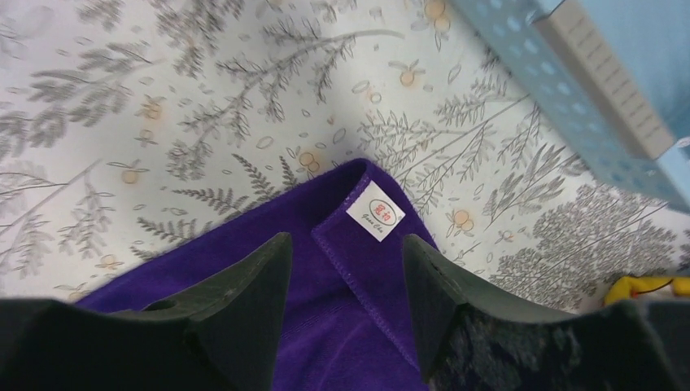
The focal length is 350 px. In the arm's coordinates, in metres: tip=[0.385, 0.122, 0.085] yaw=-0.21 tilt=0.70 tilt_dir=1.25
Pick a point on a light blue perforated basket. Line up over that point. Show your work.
Light blue perforated basket: at (549, 37)
Going straight down, the gripper lands at: (337, 207)
Error right in the image ≈ 0.083 m
Error up in the image ≈ 0.083 m
Image right, in the arm's axes = (cos(yaw), sin(yaw)) = (cos(-0.21), sin(-0.21)) = (0.978, -0.208)
Image up, in the arm's axes = (-sin(yaw), cos(yaw)) = (0.208, 0.978)
Move = error right × image right + error up × image up = 0.083 × (0.978, -0.208) + 0.083 × (0.208, 0.978) = (0.098, 0.064) m
New position = tip + move = (0.385, 0.122) + (0.098, 0.064) = (0.483, 0.186) m
Distance to move = √(0.098² + 0.064²) = 0.117 m
Lined up already (within 0.02 m)? 0.117 ≥ 0.02, so no
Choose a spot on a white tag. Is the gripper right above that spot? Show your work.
White tag: at (374, 211)
Going straight down, the gripper lands at: (337, 207)
Error right in the image ≈ 0.024 m
Error up in the image ≈ -0.003 m
Image right, in the arm's axes = (cos(yaw), sin(yaw)) = (cos(-0.21), sin(-0.21)) = (0.978, -0.208)
Image up, in the arm's axes = (-sin(yaw), cos(yaw)) = (0.208, 0.978)
Move = error right × image right + error up × image up = 0.024 × (0.978, -0.208) + (-0.003) × (0.208, 0.978) = (0.023, -0.008) m
New position = tip + move = (0.385, 0.122) + (0.023, -0.008) = (0.408, 0.114) m
Distance to move = √(0.023² + (-0.008)²) = 0.024 m
Lined up (within 0.02 m)? 0.024 ≥ 0.02, so no
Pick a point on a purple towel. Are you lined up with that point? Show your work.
Purple towel: at (346, 350)
Going straight down, the gripper lands at: (337, 207)
Error right in the image ≈ 0.006 m
Error up in the image ≈ -0.104 m
Image right, in the arm's axes = (cos(yaw), sin(yaw)) = (cos(-0.21), sin(-0.21)) = (0.978, -0.208)
Image up, in the arm's axes = (-sin(yaw), cos(yaw)) = (0.208, 0.978)
Move = error right × image right + error up × image up = 0.006 × (0.978, -0.208) + (-0.104) × (0.208, 0.978) = (-0.016, -0.103) m
New position = tip + move = (0.385, 0.122) + (-0.016, -0.103) = (0.369, 0.019) m
Distance to move = √((-0.016)² + (-0.103)²) = 0.104 m
Lined up (within 0.02 m)? 0.104 ≥ 0.02, so no
